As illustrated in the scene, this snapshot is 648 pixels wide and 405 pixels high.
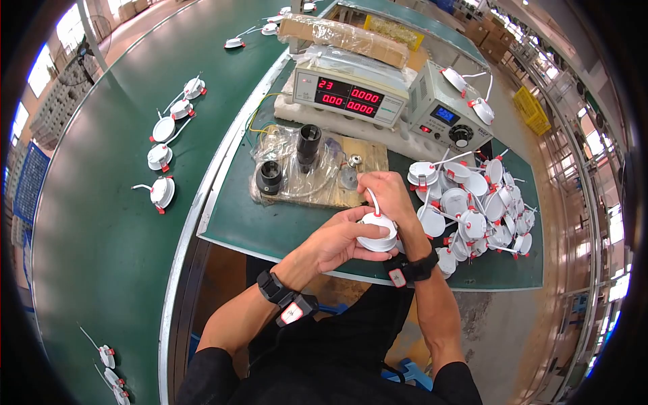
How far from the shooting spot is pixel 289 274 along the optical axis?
0.278 m

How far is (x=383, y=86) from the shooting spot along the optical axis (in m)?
0.323

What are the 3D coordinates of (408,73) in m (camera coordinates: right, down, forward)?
(0.287, -0.420, 0.551)

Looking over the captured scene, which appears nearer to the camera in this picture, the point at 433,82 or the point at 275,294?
the point at 275,294

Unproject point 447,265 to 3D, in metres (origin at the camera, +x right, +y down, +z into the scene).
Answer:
(0.262, 0.138, 0.363)

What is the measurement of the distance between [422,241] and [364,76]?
0.306 metres

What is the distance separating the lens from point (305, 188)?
1.258 ft

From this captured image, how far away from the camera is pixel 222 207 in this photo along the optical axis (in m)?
0.375

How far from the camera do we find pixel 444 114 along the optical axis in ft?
1.216

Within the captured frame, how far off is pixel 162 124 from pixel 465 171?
78.5cm

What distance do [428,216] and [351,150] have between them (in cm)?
21.6

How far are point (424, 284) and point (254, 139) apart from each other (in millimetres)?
450

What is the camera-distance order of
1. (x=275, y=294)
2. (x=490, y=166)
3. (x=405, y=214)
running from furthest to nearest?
(x=490, y=166) → (x=405, y=214) → (x=275, y=294)

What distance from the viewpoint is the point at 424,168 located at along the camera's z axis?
1.344 ft

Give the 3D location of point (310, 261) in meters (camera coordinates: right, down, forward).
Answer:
(-0.017, 0.087, 0.283)

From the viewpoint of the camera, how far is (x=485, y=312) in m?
1.188

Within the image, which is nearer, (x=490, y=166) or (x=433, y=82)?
(x=433, y=82)

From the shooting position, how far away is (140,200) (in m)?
0.368

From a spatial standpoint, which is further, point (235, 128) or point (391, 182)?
point (235, 128)

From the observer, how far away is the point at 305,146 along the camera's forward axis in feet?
1.170

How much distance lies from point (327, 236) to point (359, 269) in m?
0.129

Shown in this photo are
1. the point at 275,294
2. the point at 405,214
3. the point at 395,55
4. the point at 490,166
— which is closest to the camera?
the point at 275,294

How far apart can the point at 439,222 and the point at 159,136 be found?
721 mm
